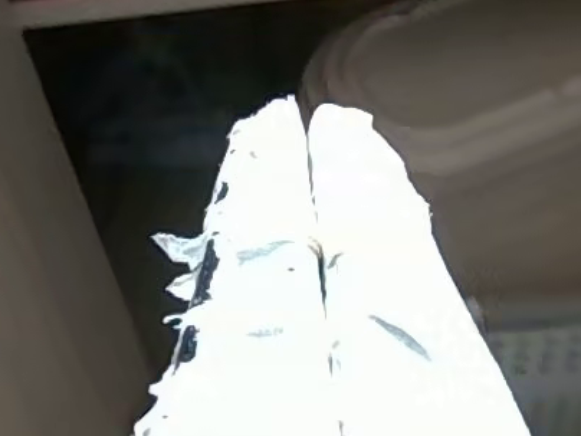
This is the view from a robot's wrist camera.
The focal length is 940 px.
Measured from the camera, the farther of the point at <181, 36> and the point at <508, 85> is the point at <181, 36>.
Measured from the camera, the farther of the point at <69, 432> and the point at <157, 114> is the point at <157, 114>.
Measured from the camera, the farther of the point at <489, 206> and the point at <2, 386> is the point at <489, 206>.
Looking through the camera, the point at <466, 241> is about 22 inches away.
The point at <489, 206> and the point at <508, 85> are 3 inches apart.
